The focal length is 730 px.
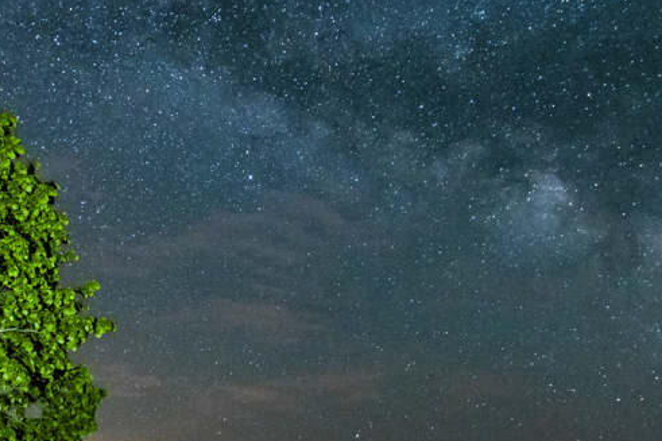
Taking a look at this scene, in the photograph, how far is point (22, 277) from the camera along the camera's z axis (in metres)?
11.3

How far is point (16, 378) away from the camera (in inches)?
419

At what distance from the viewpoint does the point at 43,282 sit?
11.7 meters

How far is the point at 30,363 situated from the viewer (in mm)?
11247

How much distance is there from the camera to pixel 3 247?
443 inches

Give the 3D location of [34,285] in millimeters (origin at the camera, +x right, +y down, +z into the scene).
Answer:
(-4932, 1064, 11563)

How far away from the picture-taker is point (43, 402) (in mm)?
12353

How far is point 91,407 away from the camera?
499 inches

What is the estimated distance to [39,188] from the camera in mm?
12229

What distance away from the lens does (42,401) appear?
12351mm
